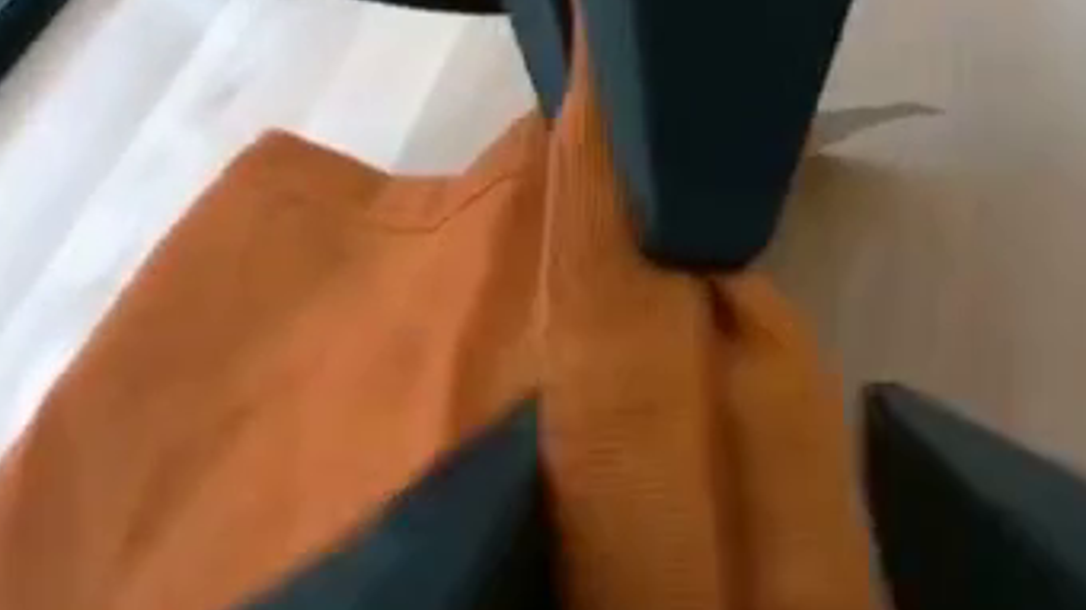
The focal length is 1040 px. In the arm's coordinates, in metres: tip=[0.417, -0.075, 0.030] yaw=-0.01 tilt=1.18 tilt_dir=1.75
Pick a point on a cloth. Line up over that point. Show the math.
Cloth: pixel (362, 305)
Spot straight below the gripper: (717, 449)
Gap right in the image ≈ -0.087 m
Gap up in the image ≈ 0.083 m
Image right, in the arm's axes = (cos(yaw), sin(yaw)) = (cos(-0.01), sin(-0.01)) = (1.000, -0.010)
Image up, in the arm's axes = (-sin(yaw), cos(yaw)) = (0.010, 1.000)
Move = gap right × image right + gap up × image up = -0.087 × (1.000, -0.010) + 0.083 × (0.010, 1.000) = (-0.086, 0.084) m
Target = tip + move = (0.417, -0.075) + (-0.086, 0.084) = (0.331, 0.009) m
Distance to move = √((-0.086)² + 0.084²) = 0.120 m
Lined up before moving (within 0.02 m)? 0.120 ≥ 0.02, so no
